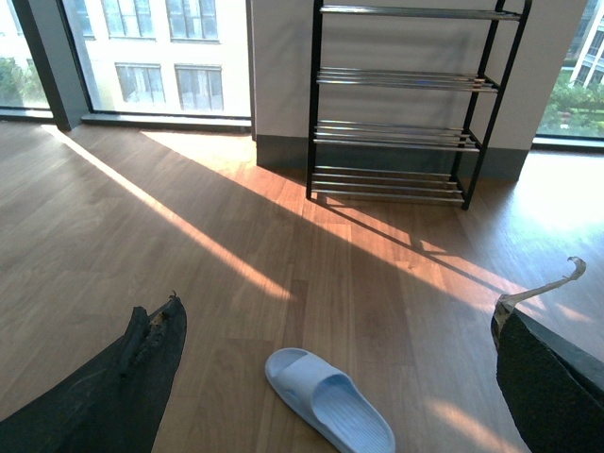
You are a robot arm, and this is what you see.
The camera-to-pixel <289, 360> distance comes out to 25.1 in.
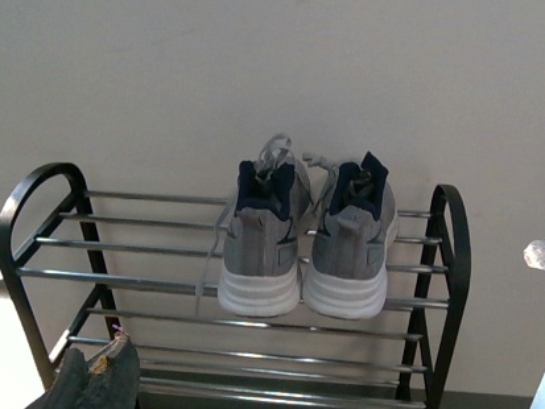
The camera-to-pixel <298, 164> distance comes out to 23.7 in.
